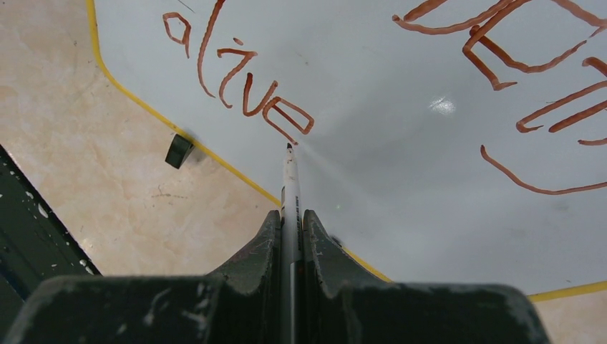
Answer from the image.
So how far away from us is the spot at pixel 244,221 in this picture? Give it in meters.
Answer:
0.285
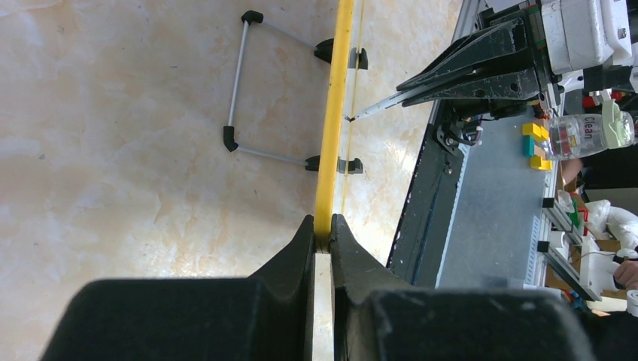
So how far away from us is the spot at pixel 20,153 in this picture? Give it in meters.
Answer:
0.233
